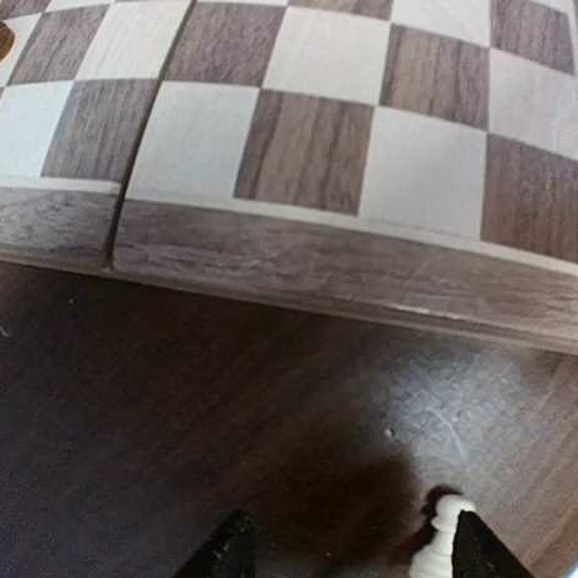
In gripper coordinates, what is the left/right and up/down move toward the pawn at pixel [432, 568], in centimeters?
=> 2 cm to the right; 3 cm down
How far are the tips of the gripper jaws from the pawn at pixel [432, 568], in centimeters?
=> 4 cm
